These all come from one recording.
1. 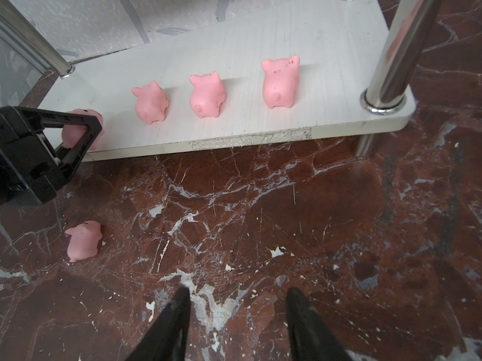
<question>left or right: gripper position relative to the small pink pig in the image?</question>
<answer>Right</answer>
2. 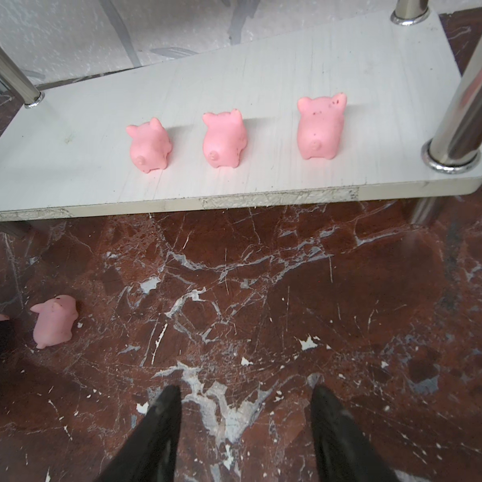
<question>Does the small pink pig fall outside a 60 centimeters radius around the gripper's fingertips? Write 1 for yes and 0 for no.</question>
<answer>0</answer>
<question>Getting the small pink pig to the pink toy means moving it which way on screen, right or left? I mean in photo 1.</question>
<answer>Right</answer>
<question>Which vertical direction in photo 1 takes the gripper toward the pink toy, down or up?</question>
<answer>Up</answer>
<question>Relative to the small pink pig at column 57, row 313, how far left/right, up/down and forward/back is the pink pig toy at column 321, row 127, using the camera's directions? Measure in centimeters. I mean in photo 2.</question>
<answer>22.3 centimeters to the right; 13.3 centimeters up; 7.4 centimeters back</answer>
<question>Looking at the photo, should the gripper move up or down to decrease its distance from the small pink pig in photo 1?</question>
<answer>Up</answer>
